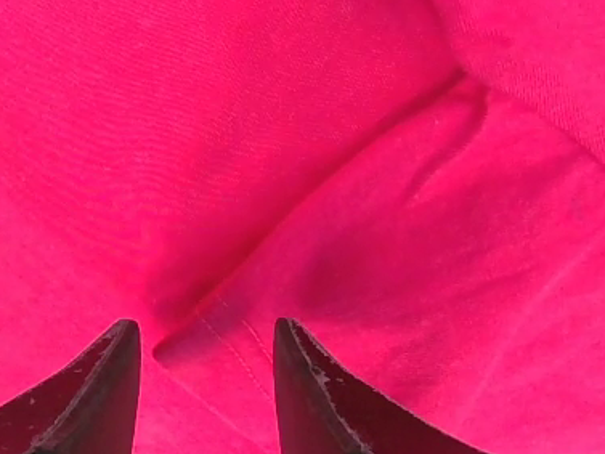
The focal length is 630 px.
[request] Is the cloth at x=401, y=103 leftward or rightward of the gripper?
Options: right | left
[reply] right
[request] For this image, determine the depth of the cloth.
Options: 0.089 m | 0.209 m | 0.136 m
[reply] 0.136 m
